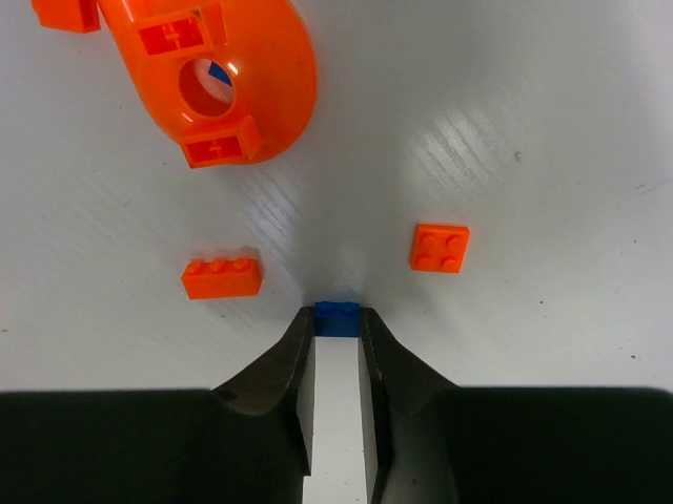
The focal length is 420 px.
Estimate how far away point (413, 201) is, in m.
0.123
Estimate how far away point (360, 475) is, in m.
0.216
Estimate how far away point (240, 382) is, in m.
0.082
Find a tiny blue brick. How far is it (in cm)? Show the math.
Location: (338, 319)
Opposite edges: (337, 302), (337, 336)
Size in the image = 336 − 302 = 34 px
True size ≈ 1.2 cm
Depth = focal length × true size / size in the image = 420 × 1.2 / 34 = 14.8 cm
